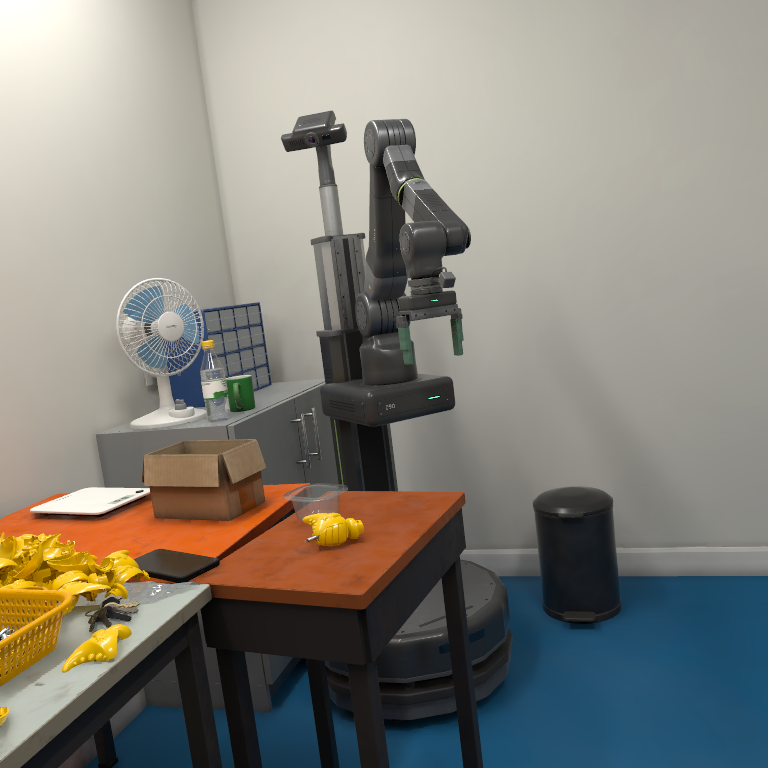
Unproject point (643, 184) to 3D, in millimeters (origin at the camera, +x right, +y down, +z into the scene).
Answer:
(837, -644, 2373)

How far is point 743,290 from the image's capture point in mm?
2342

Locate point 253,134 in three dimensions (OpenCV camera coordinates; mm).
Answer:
(-481, -919, 2710)

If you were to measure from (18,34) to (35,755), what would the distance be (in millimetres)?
1755

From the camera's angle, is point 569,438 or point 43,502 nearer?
point 43,502

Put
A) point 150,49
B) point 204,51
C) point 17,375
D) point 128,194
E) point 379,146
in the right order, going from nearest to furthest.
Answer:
1. point 379,146
2. point 17,375
3. point 128,194
4. point 150,49
5. point 204,51

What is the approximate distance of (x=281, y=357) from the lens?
282.3cm

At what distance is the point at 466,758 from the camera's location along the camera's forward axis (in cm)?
144.5

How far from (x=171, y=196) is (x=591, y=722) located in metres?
2.012

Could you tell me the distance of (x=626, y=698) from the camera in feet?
6.124

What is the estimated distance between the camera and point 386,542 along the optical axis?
1178mm

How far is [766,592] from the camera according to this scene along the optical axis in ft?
7.662

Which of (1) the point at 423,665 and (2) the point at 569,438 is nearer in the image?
(1) the point at 423,665

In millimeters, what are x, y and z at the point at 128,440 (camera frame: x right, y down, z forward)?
(-688, 152, 1982)

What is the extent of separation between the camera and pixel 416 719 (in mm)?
1886

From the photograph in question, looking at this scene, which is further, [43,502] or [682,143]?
[682,143]

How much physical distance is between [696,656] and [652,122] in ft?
5.285

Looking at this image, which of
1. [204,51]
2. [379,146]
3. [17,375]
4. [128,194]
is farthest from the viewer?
[204,51]

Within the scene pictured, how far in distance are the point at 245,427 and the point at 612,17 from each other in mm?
1714

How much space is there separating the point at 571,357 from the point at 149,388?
139.4cm

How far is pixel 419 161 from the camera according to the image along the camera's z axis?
8.395 ft

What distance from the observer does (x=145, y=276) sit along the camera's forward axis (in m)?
2.289

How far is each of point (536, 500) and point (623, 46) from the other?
146.5 centimetres
